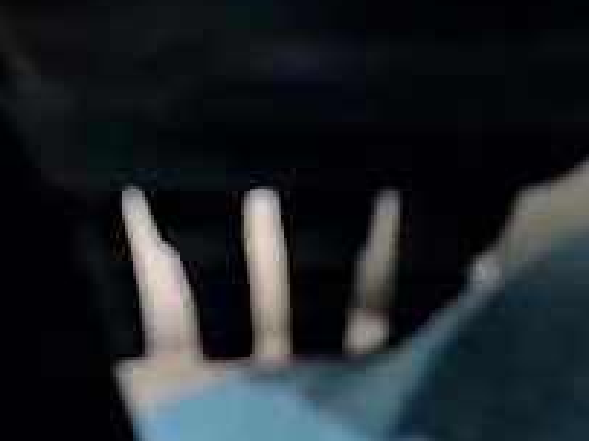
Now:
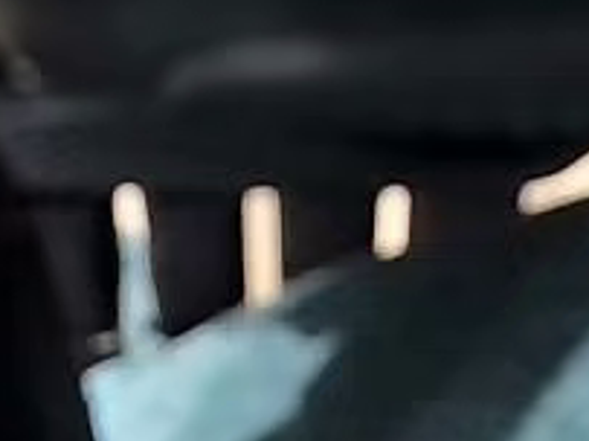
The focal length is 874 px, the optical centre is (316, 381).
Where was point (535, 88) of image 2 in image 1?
on the gripper
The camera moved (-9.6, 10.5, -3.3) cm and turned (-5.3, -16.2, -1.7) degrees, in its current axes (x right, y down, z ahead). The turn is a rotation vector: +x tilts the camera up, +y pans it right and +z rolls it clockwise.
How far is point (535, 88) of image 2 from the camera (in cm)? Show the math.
Match in image 1: it moves with the camera, so can't triangulate
Depth ≈ 5.8 cm
